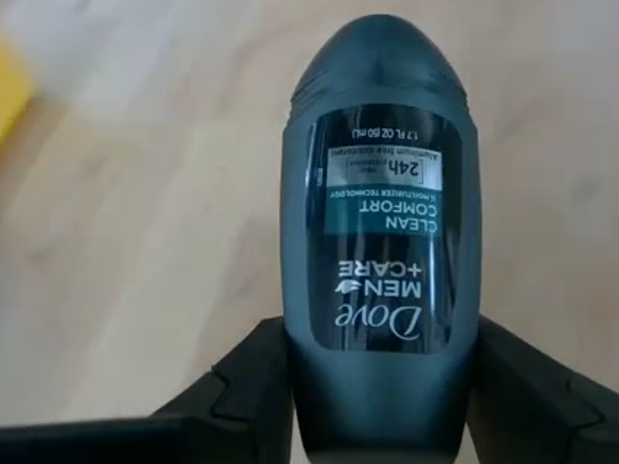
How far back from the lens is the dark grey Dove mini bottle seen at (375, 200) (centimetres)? Around 8.8 centimetres.
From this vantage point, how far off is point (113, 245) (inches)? It's roughly 8.6 inches from the lens.
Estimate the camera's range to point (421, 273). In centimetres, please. Somewhere near 8.4 centimetres.
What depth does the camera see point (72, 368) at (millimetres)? 194 millimetres.
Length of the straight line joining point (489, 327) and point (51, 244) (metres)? The distance is about 0.211 metres.
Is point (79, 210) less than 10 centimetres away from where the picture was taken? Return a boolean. False
